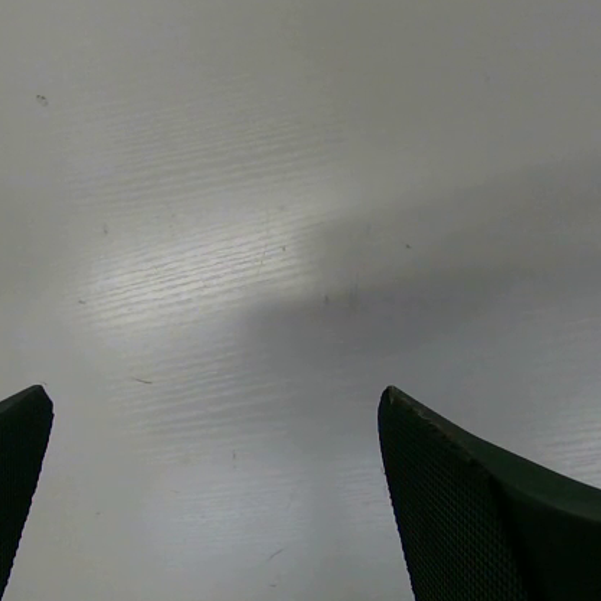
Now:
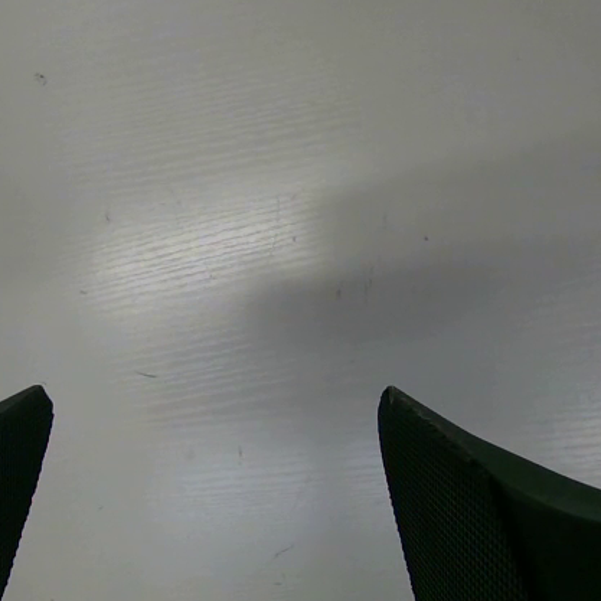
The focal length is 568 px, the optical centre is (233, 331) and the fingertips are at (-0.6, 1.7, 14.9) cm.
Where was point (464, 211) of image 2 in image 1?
[448, 226]
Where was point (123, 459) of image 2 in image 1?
[119, 463]
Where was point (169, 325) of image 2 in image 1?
[165, 332]
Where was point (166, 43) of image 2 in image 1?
[161, 66]
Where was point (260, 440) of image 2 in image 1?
[254, 443]
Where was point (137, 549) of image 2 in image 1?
[134, 554]
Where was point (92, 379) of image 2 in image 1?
[90, 385]
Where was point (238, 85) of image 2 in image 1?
[229, 105]
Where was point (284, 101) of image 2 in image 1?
[273, 119]
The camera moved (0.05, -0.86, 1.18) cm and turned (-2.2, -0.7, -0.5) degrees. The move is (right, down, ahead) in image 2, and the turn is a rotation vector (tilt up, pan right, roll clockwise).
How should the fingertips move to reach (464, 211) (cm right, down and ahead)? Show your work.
Match in image 1: (448, 226)
Lens distortion: small
Without the rotation = (448, 226) rotated by (2.2, 0.7, 0.5) degrees = (459, 205)
Shift in y = 205 - 211 = -6 px, too small to triangulate
Depth: about 27.7 cm
Right of the camera = (x - centre x) * depth / focal length = (464 - 233) * 27.7 / 568 = 11.3 cm
Down from the camera = (y - centre y) * depth / focal length = (211 - 331) * 27.7 / 568 = -5.9 cm
From the fingertips = (right, down, depth) - fingertips = (11.3, -5.9, 27.7) - (-0.6, 1.7, 14.9) = (11.9, -7.6, 12.8) cm
Would the fingertips close on that exact spot? no
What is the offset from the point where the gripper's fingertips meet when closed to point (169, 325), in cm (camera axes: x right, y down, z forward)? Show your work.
Match in image 1: (165, 332)
Lens distortion: small
Without the rotation = (165, 332) rotated by (2.2, 0.7, 0.5) degrees = (172, 310)
Shift in y = 310 - 325 = -15 px
Pixels from centre = 310 - 331 = -21 px
Depth = (focal length * move down - pixels from centre * move ahead) / shift = (568 * (-0.86) - (-21) * 1.18) / (-15) = (-488.48 - (-24.78)) / (-15) = -463.7 / (-15) = 30.9 cm
Right of the camera = (x - centre x) * depth / focal length = (169 - 233) * 30.9 / 568 = -3.5 cm
Down from the camera = (y - centre y) * depth / focal length = (325 - 331) * 30.9 / 568 = -0.3 cm
From the fingertips = (right, down, depth) - fingertips = (-3.5, -0.3, 30.9) - (-0.6, 1.7, 14.9) = (-2.9, -2.0, 16.0) cm
Would the fingertips close on that exact spot? no
